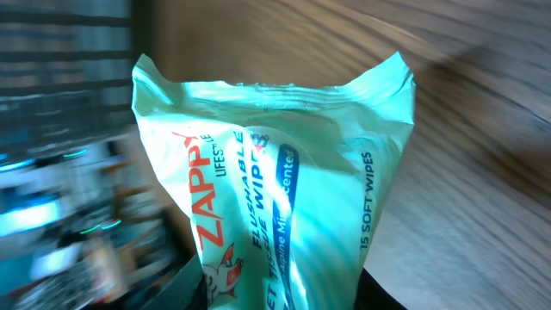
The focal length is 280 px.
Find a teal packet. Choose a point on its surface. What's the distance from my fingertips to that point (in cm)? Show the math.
Where the fingertips would meet: at (272, 256), depth: about 9.5 cm
Teal packet: at (274, 156), depth: about 6.3 cm
Ahead = object depth - fingertip depth = 6.3 - 9.5 = -3.2 cm
Right of the fingertips: about 0.0 cm
Down from the fingertips: about -3.4 cm
Distance = sqrt(ahead^2 + right^2 + down^2) = sqrt((-3.2)^2 + 0.0^2 + (-3.4)^2) = 4.7 cm
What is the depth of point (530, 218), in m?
0.11
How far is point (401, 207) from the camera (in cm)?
14.9
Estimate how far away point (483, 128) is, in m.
0.11
